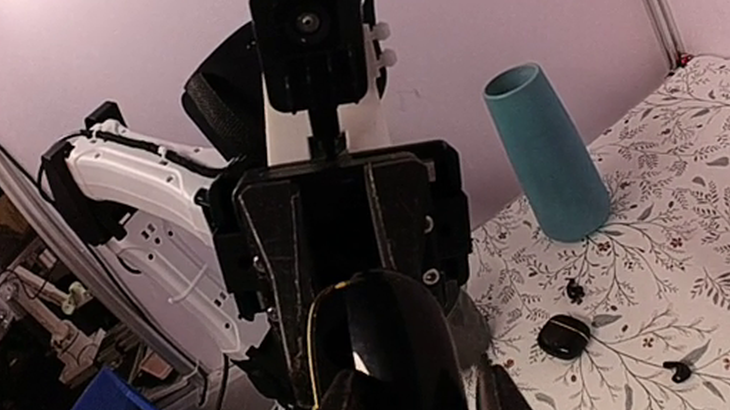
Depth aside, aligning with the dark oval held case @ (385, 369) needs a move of 0.7 centimeters left and 1.1 centimeters up.
